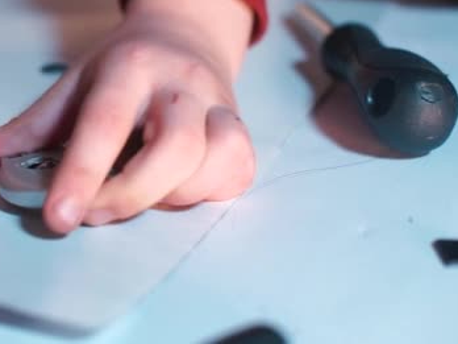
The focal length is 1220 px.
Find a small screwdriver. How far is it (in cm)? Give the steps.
Location: (386, 85)
Endpoints: (298, 7), (446, 137)
Span in the image = sqrt((446 - 298)^2 + (137 - 7)^2) = 197 px
Physical span ≈ 8.5 cm
Depth = focal length * physical span / span in the image = 1220 * 8.5 / 197 = 52.6 cm
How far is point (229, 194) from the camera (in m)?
0.506
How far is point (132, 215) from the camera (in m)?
0.486
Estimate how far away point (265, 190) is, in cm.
51.7
